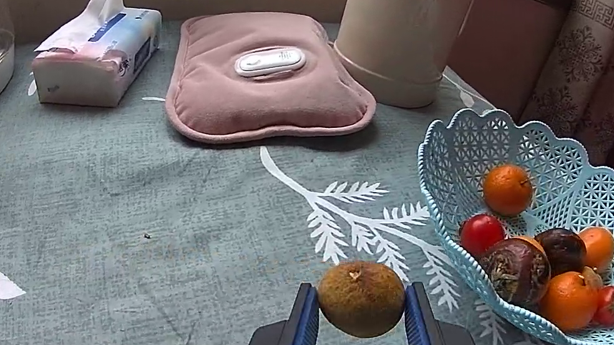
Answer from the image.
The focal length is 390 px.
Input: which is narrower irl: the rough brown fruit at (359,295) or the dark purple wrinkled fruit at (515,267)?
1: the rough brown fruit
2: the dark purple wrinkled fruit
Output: 1
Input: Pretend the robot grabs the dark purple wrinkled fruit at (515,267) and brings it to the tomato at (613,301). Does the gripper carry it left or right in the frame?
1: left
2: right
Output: 2
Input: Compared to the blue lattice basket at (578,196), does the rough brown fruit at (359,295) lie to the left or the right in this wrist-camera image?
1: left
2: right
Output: 1
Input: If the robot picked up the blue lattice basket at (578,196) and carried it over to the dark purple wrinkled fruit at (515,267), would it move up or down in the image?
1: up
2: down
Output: 2
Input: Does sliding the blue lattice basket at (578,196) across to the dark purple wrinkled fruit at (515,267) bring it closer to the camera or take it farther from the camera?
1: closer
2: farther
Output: 1
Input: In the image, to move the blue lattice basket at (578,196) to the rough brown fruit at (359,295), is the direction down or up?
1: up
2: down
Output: 2
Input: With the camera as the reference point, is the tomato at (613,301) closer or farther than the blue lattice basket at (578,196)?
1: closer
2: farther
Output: 1
